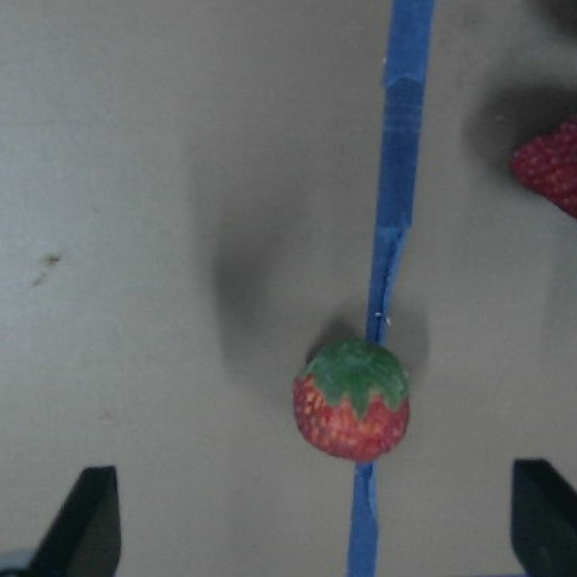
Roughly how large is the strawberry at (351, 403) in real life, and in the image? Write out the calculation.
Real size ~ 3.1 cm
Endpoints: (351, 339), (351, 459)
Apparent size = 459 - 339 = 120 px
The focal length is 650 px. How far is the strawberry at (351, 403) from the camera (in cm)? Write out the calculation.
Depth = focal length * real size / apparent size = 650 * 3.1 / 120 = 16.8 cm
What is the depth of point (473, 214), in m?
0.176
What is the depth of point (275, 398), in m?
0.195
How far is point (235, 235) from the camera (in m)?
0.175
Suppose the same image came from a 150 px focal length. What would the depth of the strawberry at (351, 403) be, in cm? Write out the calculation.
Depth = focal length * real size / apparent size = 150 * 3.1 / 120 = 3.9 cm
